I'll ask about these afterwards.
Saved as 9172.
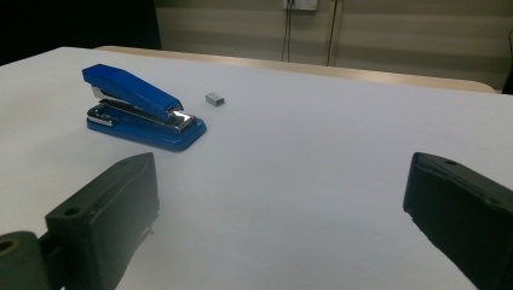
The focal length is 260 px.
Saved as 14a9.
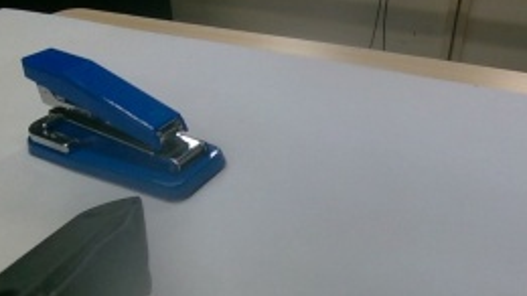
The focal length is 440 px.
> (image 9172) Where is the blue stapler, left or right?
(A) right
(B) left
(B) left
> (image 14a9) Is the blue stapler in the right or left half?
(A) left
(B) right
(A) left
